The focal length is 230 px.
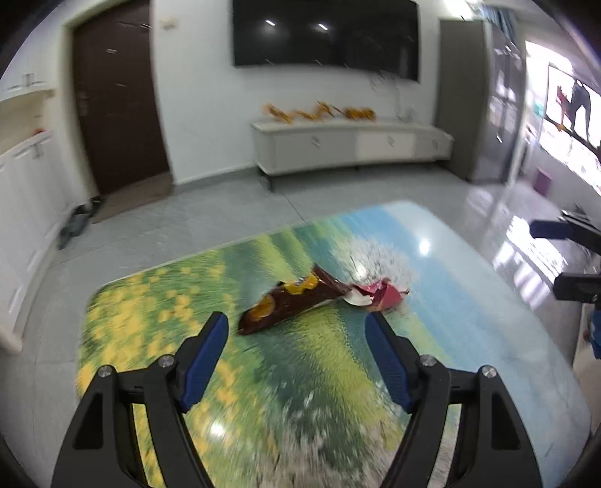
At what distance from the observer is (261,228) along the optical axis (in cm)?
113.2

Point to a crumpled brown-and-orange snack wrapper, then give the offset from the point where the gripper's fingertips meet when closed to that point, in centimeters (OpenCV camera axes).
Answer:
(285, 304), offset (-1.0, 1.1, 7.5)

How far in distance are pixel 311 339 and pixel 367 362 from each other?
56 millimetres

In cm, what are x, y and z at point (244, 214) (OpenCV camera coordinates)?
(-28.7, -21.4, 123.6)

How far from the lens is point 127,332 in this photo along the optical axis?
20.0 centimetres

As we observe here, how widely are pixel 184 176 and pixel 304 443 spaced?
167.4 cm

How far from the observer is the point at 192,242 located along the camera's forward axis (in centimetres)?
106.5

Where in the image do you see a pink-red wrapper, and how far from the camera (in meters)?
[383,296], 0.207 meters

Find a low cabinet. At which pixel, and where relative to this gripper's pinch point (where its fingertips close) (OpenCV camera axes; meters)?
(349, 144), offset (0.356, -0.773, 1.280)

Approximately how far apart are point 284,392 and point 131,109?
2263 millimetres

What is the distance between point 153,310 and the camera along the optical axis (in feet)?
0.740

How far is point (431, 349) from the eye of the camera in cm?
18.5

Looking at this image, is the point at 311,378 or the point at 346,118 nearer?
the point at 311,378

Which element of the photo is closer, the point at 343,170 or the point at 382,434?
the point at 382,434

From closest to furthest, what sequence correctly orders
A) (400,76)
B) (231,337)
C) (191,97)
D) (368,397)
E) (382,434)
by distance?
(382,434)
(368,397)
(231,337)
(191,97)
(400,76)

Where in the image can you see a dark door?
(116, 97)

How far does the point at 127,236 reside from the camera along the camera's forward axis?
3.700ft

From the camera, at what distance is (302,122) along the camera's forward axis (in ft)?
4.270

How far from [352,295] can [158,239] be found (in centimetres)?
118.6

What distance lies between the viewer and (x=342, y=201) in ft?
4.376

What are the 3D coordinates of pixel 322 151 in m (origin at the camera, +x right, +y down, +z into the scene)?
(0.167, -0.653, 1.378)
